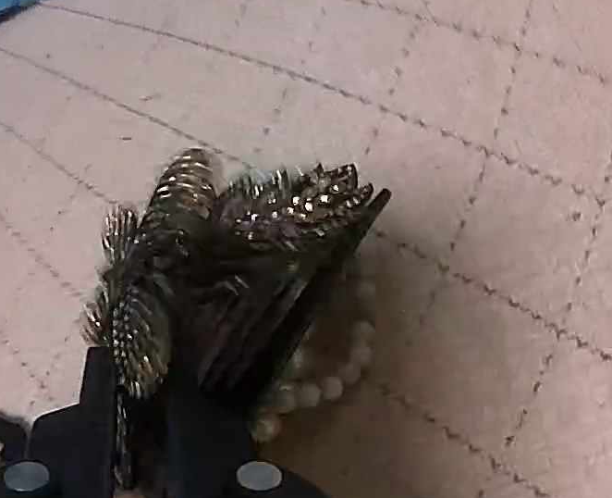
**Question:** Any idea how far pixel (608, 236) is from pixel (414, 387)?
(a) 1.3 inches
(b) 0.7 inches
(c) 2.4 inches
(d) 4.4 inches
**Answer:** c

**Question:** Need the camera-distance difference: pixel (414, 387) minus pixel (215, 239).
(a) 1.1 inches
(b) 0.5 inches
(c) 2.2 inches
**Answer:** a

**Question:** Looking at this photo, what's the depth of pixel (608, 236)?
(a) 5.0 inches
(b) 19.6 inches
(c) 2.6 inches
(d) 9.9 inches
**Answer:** a

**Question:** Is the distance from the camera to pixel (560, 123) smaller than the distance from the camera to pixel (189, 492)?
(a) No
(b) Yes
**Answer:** a

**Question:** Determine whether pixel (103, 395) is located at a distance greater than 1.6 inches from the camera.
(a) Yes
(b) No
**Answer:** a

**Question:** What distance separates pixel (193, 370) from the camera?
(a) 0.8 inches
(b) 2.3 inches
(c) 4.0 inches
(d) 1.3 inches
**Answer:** c

